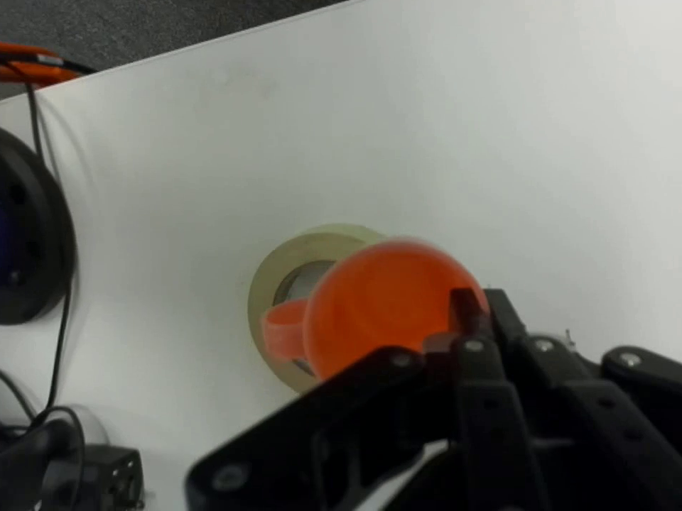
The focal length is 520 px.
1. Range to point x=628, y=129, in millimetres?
About 258 millimetres.
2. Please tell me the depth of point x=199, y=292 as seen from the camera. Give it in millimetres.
About 372 millimetres.
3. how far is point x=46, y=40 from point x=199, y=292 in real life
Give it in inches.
About 48.1 inches.
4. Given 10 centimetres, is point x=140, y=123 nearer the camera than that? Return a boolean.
False
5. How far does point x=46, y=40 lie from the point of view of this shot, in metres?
About 1.293 metres.
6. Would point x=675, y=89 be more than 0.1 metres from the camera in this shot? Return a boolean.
True
